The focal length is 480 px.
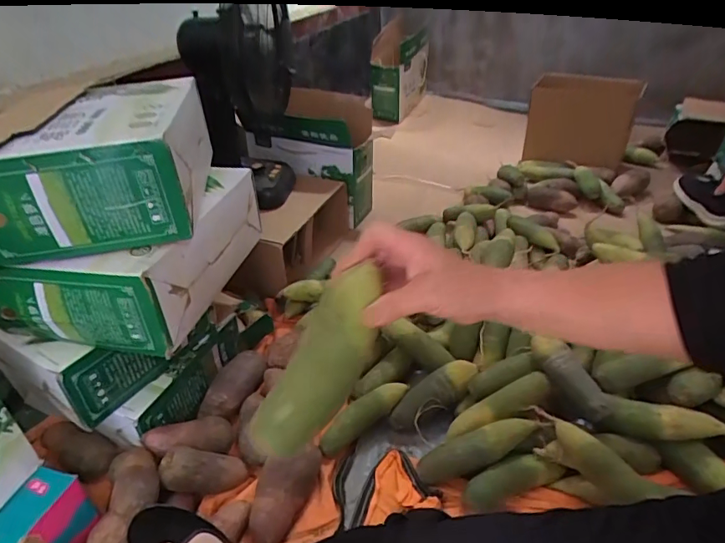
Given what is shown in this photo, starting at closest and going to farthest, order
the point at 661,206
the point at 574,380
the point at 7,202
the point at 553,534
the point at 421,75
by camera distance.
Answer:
1. the point at 553,534
2. the point at 7,202
3. the point at 574,380
4. the point at 661,206
5. the point at 421,75

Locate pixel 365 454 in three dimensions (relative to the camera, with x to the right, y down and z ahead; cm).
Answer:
(0.6, 32.4, 85.0)

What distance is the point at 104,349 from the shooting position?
0.704 m

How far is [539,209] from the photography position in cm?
153.5

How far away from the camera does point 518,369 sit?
34.30 inches

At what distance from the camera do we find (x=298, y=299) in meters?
1.126

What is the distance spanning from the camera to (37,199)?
57.7 cm

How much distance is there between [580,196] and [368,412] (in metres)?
1.137

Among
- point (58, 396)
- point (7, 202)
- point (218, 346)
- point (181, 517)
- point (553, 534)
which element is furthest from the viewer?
point (218, 346)

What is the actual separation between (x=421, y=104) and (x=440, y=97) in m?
0.242

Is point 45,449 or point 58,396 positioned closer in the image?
point 58,396

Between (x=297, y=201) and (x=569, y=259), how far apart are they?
0.726 meters

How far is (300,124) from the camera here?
4.396ft

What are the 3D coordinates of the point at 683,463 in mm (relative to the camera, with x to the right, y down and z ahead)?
(523, 313, 788)

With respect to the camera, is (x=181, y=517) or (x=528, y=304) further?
(x=181, y=517)

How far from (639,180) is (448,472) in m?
1.321

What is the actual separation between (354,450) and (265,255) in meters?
0.476

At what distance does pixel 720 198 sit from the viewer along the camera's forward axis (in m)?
1.319

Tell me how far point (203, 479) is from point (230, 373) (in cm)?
21.7

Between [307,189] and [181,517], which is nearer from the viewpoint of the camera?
[181,517]

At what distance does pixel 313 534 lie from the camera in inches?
28.55

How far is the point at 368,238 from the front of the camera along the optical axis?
1.313 ft

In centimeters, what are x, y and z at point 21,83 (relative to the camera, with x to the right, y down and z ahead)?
(-68.2, -37.5, 95.3)
